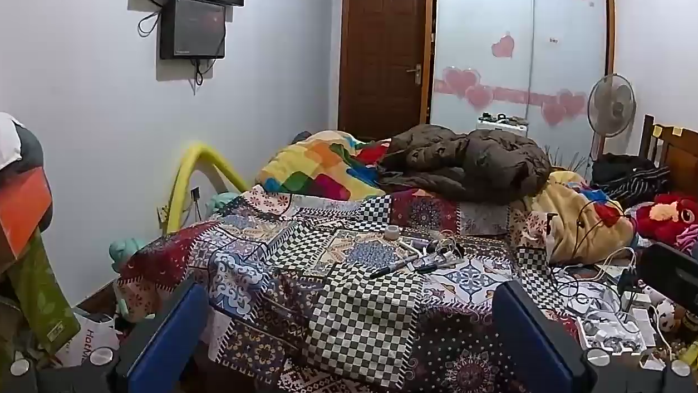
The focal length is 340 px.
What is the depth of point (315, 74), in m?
2.98
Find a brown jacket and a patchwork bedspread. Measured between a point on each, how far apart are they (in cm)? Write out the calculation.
Brown jacket: at (483, 166), depth ≈ 90.3 cm
Patchwork bedspread: at (403, 342), depth ≈ 58.7 cm
Difference in the image plane ≈ 44.1 cm
Depth difference = 90.3 − 58.7 = 31.6 cm
Distance = √(difference in the image plane² + depth difference²) = √(44.1² + 31.6²) = 54.3 cm
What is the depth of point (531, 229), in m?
0.85
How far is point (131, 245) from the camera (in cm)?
98.3
